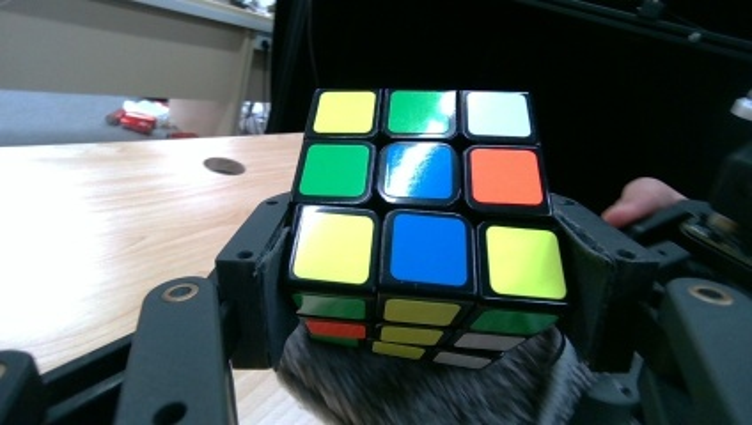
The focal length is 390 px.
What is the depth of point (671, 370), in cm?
6.2
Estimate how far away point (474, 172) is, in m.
0.09
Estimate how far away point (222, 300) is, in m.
0.07
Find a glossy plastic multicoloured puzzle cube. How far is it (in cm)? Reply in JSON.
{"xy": [426, 280], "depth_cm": 8.0}
